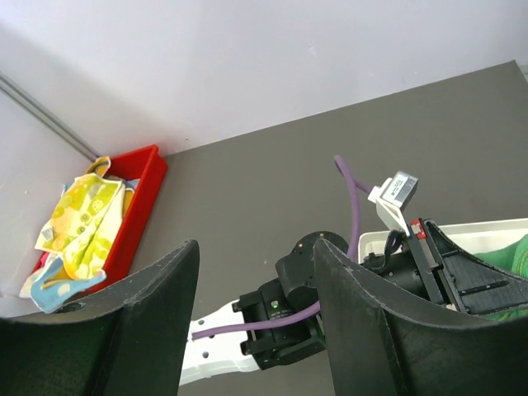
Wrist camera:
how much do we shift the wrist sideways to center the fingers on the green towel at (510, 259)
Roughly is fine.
26 centimeters to the right

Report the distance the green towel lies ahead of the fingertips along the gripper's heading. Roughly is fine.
8 centimeters

